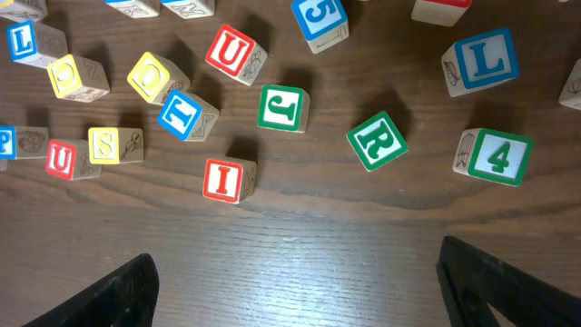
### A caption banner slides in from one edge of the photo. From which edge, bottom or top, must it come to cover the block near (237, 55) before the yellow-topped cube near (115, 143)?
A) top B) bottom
A

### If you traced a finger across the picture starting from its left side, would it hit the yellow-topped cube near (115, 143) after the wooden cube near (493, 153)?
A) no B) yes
A

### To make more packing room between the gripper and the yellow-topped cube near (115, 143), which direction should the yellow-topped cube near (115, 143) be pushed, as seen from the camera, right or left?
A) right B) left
B

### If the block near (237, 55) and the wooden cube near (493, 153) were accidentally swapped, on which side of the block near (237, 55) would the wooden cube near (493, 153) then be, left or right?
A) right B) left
B

